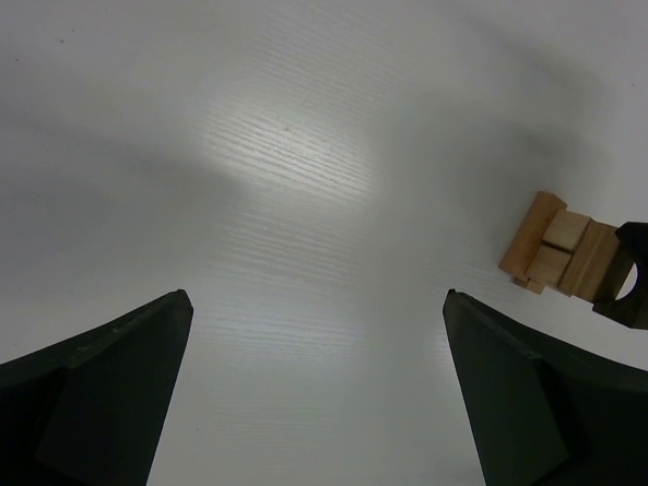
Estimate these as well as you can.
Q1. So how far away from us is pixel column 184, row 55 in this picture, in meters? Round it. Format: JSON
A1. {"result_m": 0.22}

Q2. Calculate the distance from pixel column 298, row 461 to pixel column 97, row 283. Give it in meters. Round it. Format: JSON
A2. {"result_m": 0.21}

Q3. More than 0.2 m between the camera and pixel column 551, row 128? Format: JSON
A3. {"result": true}

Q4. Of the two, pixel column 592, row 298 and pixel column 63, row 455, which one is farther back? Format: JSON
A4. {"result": "pixel column 592, row 298"}

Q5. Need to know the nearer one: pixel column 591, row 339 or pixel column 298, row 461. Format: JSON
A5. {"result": "pixel column 298, row 461"}

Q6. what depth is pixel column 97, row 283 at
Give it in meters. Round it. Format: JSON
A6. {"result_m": 0.24}

